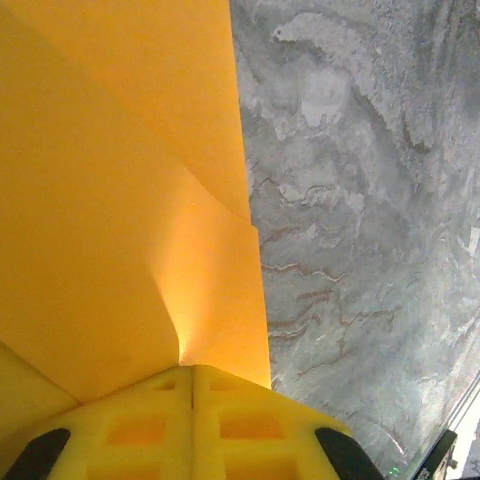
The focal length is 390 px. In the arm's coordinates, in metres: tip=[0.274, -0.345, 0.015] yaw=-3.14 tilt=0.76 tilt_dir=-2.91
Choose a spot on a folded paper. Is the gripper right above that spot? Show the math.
Folded paper: at (59, 181)
Going straight down, the gripper lands at: (185, 385)
Offset right in the image ≈ -0.028 m
Offset up in the image ≈ 0.051 m
Image right, in the arm's axes = (cos(yaw), sin(yaw)) = (cos(-3.14), sin(-3.14)) = (-1.000, -0.002)
Image up, in the arm's axes = (-sin(yaw), cos(yaw)) = (0.002, -1.000)
Move = offset right × image right + offset up × image up = -0.028 × (-1.000, -0.002) + 0.051 × (0.002, -1.000) = (0.028, -0.051) m
Goal = tip + move = (0.274, -0.345) + (0.028, -0.051) = (0.302, -0.396) m
Length of the move = √(0.028² + (-0.051)²) = 0.058 m
Lined up (within 0.02 m)? 0.058 ≥ 0.02, so no
